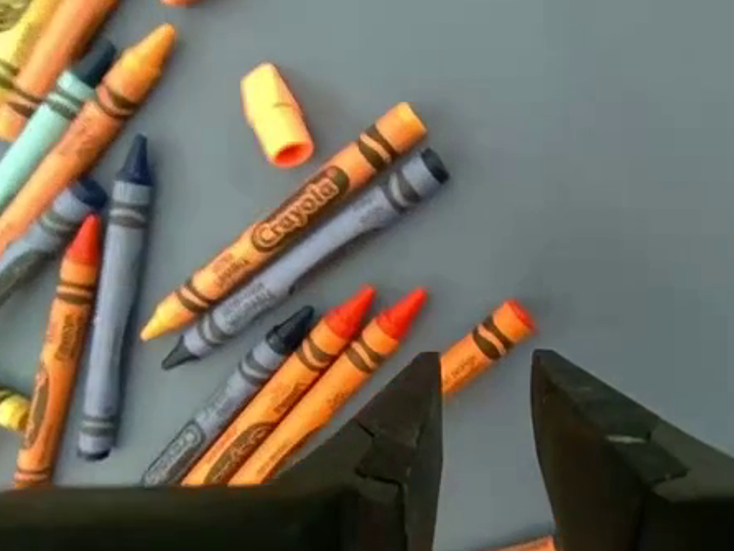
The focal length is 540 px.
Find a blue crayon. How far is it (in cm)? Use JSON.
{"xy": [132, 191], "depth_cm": 13.4}
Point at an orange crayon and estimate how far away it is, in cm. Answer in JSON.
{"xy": [395, 134], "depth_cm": 11.7}
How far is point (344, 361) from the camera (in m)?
0.130
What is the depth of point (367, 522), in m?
0.044
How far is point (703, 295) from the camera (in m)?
0.115
